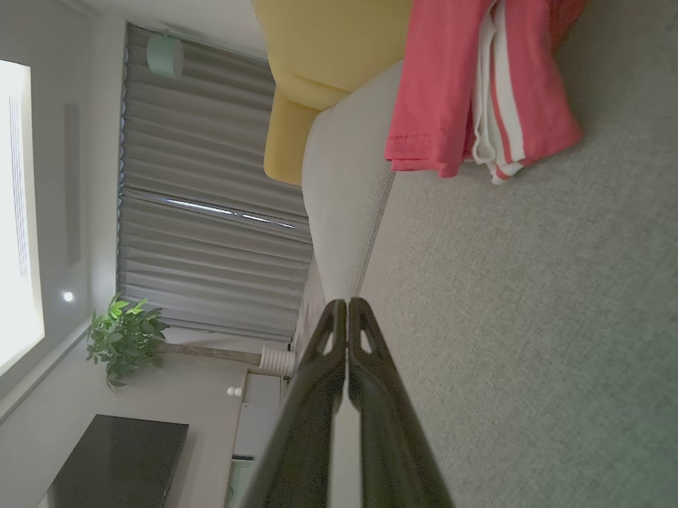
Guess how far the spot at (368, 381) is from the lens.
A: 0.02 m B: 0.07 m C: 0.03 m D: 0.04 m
B

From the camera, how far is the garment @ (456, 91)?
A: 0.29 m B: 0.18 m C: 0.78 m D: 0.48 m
B

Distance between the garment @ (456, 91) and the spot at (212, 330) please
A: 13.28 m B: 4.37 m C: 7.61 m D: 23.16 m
B

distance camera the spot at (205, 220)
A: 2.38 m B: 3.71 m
B

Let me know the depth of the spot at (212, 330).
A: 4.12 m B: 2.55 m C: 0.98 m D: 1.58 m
A

